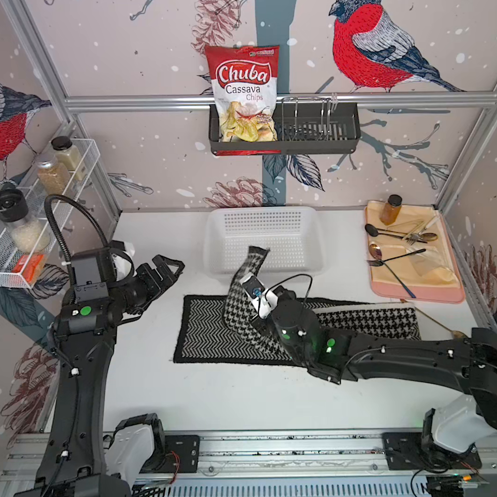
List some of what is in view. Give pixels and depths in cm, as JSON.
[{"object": "copper spoon on tray", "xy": [374, 250], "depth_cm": 108.9}, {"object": "pink plastic tray", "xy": [417, 260], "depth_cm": 107.9}, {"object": "black spoon on tray", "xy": [371, 229], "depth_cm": 115.3}, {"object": "beige cutting board", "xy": [416, 248], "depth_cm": 110.9}, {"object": "amber bottle on tray", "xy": [389, 212], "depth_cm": 114.6}, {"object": "iridescent spoon on tray", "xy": [425, 235], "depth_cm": 113.7}]
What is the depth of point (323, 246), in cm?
99.5
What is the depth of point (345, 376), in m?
0.58
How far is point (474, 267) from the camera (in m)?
1.10
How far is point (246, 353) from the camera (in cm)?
89.2
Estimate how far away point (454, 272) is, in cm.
103.8
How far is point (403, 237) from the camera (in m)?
1.12
